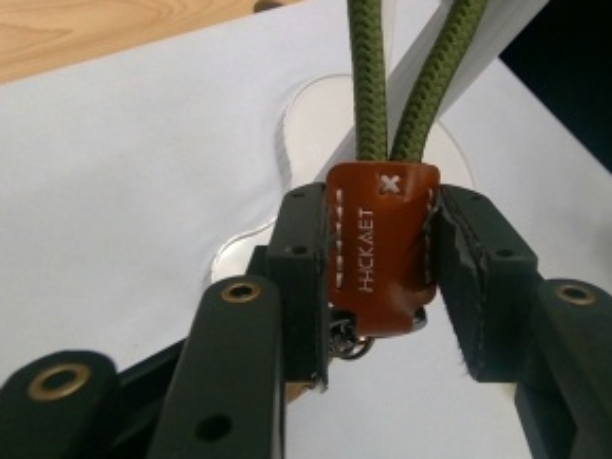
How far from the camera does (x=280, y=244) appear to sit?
3.21 inches

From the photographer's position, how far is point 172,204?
267 mm

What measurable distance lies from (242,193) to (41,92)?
122 mm

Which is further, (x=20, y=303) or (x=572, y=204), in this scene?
(x=572, y=204)

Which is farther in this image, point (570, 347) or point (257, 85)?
point (257, 85)

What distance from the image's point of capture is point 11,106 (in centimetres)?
25.8

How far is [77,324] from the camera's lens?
0.721 feet

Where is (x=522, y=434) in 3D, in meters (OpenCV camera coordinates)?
(0.140, 0.133, 0.283)

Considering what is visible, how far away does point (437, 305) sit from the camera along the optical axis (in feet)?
1.009

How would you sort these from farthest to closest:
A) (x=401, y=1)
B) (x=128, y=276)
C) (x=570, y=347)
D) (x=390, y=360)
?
(x=401, y=1) → (x=390, y=360) → (x=128, y=276) → (x=570, y=347)

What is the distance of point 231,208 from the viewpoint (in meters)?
0.281

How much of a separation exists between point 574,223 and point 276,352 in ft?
1.481

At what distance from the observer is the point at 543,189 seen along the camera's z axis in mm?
429

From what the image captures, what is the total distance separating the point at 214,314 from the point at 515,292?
0.159 ft

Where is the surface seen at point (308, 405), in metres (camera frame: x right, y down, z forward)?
(0.002, 0.092, 0.241)

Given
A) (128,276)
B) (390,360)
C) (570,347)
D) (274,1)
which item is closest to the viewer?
(570,347)

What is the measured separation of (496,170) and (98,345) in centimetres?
34.9

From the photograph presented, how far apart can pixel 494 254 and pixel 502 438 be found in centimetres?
25.8

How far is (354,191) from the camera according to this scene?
3.72 inches

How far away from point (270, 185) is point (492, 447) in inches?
8.47

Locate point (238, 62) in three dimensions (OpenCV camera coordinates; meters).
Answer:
(-0.049, -0.122, 0.343)

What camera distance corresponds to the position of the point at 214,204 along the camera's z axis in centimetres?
27.7

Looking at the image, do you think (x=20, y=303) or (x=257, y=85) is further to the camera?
(x=257, y=85)
